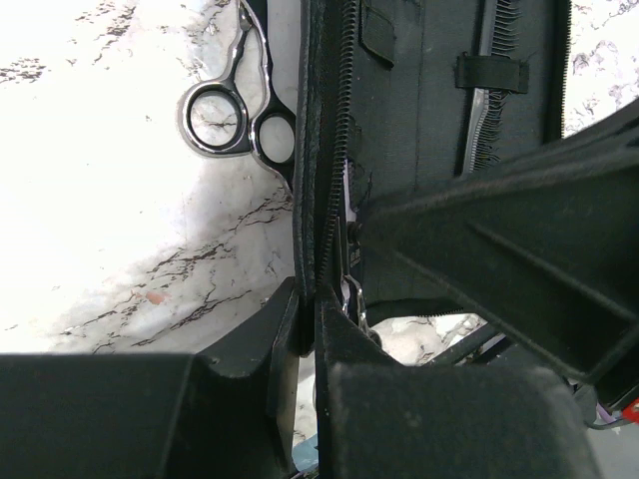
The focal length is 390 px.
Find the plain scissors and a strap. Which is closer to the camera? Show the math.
Plain scissors: at (245, 142), depth ≈ 15.6 cm
Strap: at (477, 72), depth ≈ 19.0 cm
Depths: 15.6 < 19.0
Closer: plain scissors
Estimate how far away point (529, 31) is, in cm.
20.4
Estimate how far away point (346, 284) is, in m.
0.155
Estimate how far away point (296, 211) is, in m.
0.125
